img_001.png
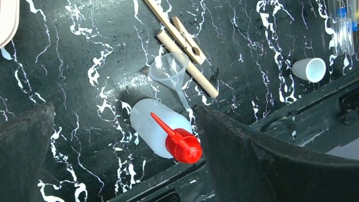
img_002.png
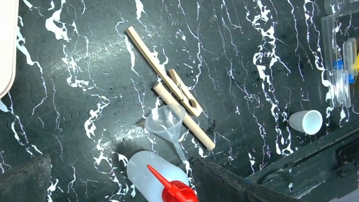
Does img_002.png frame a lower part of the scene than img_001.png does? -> No.
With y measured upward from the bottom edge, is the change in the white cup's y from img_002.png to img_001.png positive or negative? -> Positive.
